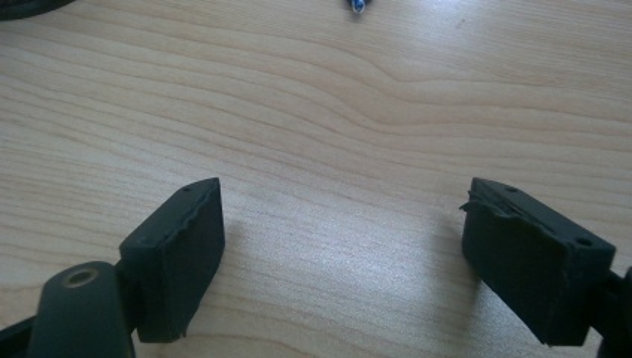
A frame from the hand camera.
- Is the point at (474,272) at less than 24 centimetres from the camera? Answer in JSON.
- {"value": true}
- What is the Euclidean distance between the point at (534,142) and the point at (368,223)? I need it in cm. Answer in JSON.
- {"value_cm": 7}
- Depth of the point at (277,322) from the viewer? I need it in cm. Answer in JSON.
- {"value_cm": 9}
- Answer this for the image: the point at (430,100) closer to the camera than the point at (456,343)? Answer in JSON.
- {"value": false}
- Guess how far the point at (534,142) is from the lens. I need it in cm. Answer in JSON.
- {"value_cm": 12}
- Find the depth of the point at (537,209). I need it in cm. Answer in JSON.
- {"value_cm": 7}
